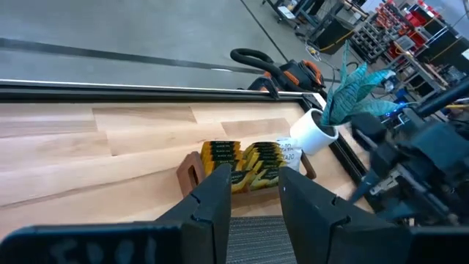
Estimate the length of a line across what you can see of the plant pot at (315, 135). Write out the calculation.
True size ≈ 9.0 cm
Edge pixels: (301, 117), (325, 146)
Size in the image = sqrt((325 - 301)^2 + (146 - 117)^2) = 38 px
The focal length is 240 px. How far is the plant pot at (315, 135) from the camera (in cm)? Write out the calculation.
Depth = focal length * true size / size in the image = 240 * 9.0 / 38 = 56.8 cm
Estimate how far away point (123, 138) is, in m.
0.357
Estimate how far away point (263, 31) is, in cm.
360.0
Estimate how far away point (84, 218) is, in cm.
27.2
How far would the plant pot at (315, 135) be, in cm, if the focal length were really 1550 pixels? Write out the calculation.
Depth = focal length * true size / size in the image = 1550 * 9.0 / 38 = 367.1 cm
